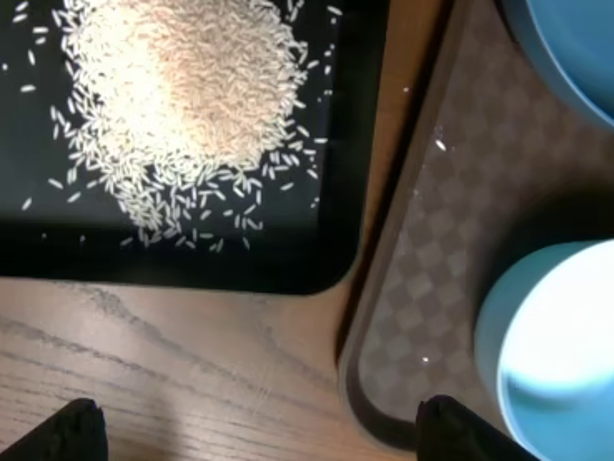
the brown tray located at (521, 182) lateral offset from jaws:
Right by 5.5 in.
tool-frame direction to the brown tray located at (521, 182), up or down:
Down.
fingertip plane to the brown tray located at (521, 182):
7.7 in.
